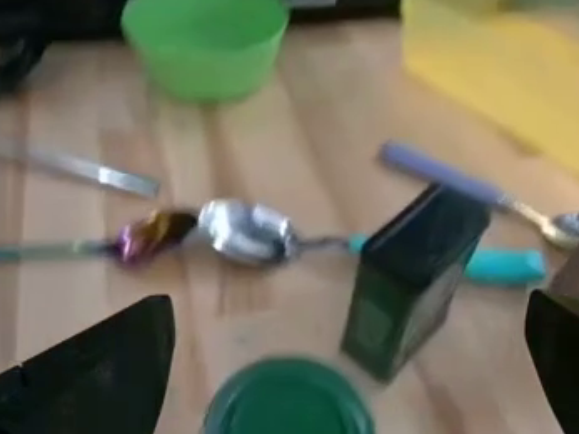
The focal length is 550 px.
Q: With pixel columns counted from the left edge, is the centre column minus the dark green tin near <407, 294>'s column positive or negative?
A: negative
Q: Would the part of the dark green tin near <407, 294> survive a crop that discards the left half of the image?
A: yes
